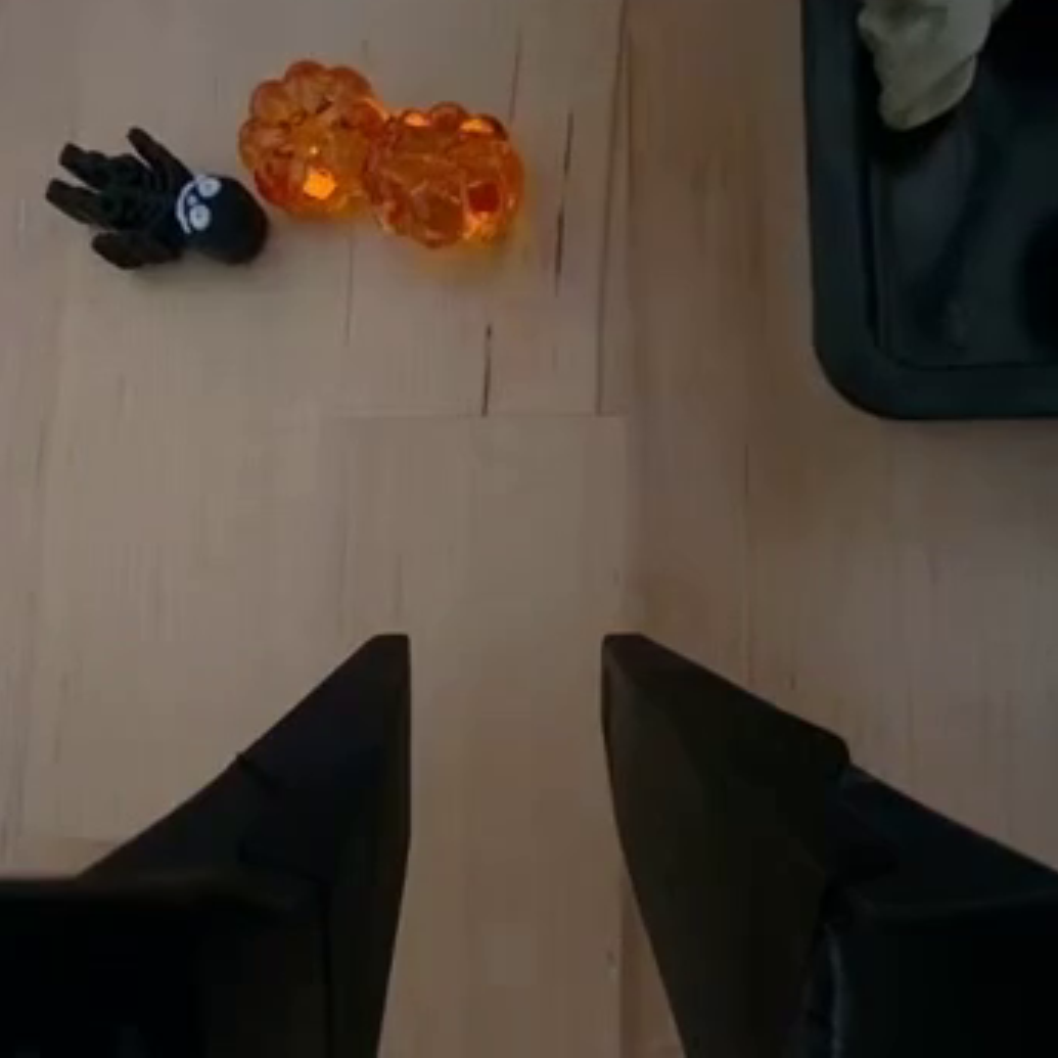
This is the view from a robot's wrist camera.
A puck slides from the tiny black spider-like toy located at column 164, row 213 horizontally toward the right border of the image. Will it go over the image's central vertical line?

yes

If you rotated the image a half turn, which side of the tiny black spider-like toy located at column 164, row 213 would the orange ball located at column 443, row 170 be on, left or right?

left

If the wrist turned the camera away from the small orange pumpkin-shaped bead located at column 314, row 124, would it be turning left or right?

right

